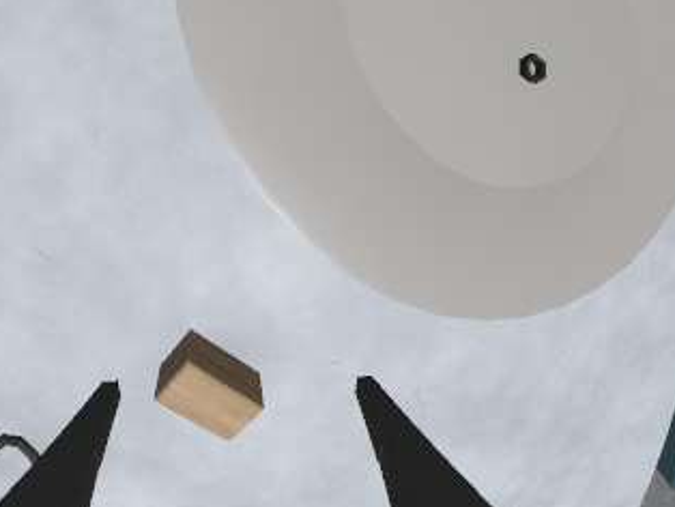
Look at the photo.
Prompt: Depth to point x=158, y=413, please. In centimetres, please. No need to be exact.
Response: 18 cm

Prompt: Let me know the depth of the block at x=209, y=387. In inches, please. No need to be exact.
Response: 6 in

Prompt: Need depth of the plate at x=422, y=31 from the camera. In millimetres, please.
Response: 144 mm

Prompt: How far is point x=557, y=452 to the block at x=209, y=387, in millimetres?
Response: 231 mm

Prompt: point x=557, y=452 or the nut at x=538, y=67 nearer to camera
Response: the nut at x=538, y=67

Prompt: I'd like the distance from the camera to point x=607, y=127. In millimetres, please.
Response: 174 mm

